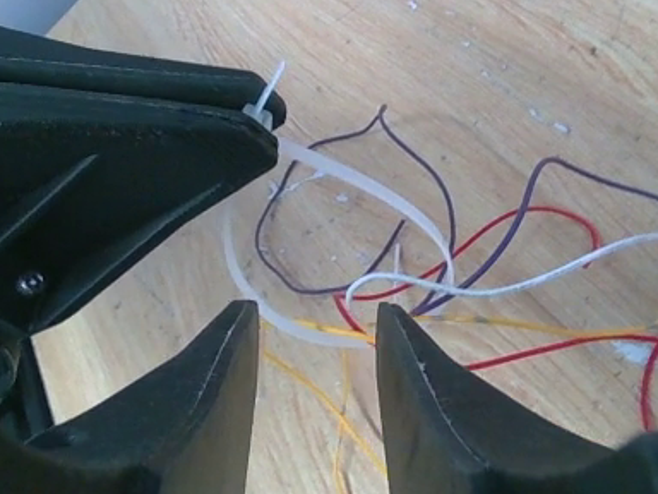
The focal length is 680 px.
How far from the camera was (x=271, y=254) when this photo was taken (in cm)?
35.4

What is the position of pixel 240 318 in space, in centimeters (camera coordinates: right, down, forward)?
(-1.7, 1.3, 12.9)

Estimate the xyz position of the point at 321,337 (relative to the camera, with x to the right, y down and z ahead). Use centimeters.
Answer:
(-0.4, 4.2, 31.4)

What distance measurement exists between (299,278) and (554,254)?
0.12 m

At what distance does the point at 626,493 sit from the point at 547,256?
24.9 centimetres

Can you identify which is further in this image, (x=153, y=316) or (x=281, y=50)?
(x=281, y=50)

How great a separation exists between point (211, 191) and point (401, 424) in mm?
73

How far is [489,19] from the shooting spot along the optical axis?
34.5cm

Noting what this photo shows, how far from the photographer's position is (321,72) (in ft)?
1.30

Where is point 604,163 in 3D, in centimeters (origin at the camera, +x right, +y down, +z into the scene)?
(11.4, -3.4, 27.6)

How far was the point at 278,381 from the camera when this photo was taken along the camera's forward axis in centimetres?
31.5

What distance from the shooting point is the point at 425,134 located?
1.096ft

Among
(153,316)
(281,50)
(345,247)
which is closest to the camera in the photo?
(345,247)

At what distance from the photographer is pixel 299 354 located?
316 millimetres

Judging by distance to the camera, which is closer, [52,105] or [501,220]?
[52,105]

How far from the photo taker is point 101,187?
0.15 m

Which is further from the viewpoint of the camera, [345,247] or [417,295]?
[345,247]

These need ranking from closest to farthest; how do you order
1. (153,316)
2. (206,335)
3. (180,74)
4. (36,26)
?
1. (206,335)
2. (180,74)
3. (153,316)
4. (36,26)

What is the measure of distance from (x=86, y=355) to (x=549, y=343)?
0.27m

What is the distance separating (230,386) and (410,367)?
27mm

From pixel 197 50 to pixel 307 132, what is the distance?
0.15 m

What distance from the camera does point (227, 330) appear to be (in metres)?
0.12

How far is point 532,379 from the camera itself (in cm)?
25.3
